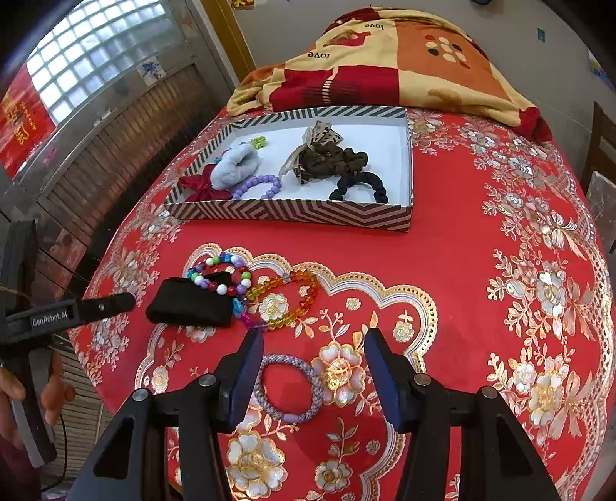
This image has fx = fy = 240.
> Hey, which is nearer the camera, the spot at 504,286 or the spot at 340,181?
It's the spot at 504,286.
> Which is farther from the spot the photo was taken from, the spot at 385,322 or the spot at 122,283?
The spot at 122,283 lies farther out.
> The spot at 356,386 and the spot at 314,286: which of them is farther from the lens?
The spot at 314,286, I'd say.
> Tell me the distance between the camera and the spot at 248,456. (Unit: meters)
It's roughly 0.150 meters from the lens.
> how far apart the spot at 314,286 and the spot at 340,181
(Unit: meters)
Close to 0.125 meters.
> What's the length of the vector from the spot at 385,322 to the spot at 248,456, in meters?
approx 0.163 meters
